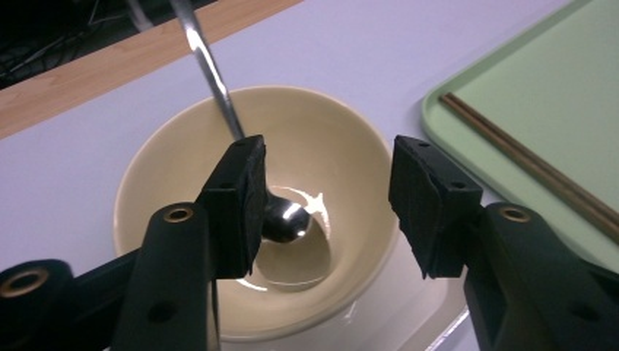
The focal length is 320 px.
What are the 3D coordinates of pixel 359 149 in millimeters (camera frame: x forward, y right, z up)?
(161, 25, 13)

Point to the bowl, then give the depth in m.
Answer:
[329, 139], 0.175 m

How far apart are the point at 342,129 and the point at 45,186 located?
0.696ft

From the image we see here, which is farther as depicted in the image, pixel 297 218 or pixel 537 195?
pixel 537 195

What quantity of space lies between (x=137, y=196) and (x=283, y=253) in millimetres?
78

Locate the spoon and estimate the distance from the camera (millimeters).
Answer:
[288,220], 161 millimeters

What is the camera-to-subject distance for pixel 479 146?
0.228m

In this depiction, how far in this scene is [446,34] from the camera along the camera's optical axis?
0.309m

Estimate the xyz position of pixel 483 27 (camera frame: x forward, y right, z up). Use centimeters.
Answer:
(31.4, 17.4, 14.9)

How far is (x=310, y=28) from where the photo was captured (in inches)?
12.59

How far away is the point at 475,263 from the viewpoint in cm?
7.5

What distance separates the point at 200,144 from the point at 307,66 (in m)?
0.153

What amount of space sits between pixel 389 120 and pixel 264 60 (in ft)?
0.423

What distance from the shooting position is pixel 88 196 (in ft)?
0.707

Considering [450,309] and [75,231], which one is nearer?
[450,309]

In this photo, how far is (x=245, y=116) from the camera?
0.175 m

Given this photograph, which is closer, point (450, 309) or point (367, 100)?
point (450, 309)

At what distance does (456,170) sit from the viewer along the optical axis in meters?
0.084

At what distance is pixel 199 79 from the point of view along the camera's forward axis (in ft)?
0.917
